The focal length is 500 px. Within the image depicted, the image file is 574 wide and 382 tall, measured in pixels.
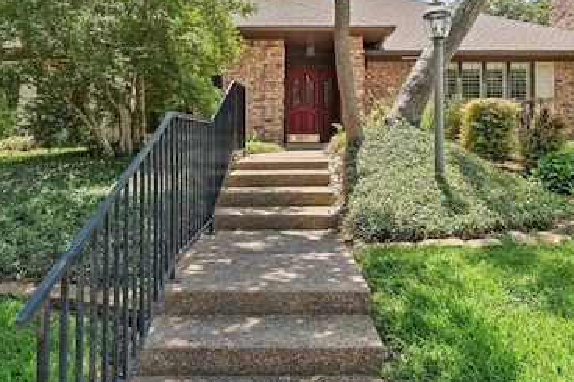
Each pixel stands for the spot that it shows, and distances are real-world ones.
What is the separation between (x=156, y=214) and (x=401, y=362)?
152cm

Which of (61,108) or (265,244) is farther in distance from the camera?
(61,108)

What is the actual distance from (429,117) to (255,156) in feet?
8.36

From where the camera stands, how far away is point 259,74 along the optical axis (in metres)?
11.4

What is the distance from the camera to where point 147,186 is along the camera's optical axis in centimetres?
281

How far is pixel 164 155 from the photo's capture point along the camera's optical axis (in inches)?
118

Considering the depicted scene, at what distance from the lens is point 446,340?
2737mm

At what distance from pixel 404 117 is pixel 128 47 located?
394 cm

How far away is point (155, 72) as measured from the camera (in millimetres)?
7018

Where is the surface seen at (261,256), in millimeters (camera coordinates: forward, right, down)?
(3655, -192, 461)

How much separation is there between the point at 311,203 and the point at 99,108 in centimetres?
483

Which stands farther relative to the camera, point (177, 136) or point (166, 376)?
point (177, 136)

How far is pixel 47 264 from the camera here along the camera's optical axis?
3749 millimetres

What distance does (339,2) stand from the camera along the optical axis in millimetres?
5944

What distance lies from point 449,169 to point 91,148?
6.24m

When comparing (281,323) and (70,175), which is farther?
(70,175)

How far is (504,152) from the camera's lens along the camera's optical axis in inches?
261

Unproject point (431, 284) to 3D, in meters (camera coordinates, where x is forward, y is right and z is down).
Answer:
(3.30, 0.92, 0.58)

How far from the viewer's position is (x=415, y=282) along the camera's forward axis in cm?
332

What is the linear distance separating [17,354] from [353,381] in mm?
1756

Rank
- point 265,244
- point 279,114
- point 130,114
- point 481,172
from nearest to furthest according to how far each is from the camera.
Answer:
point 265,244 → point 481,172 → point 130,114 → point 279,114

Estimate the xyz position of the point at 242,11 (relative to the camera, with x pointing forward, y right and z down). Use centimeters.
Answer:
(819, -77, -309)

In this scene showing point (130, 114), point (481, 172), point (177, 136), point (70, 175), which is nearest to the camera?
point (177, 136)
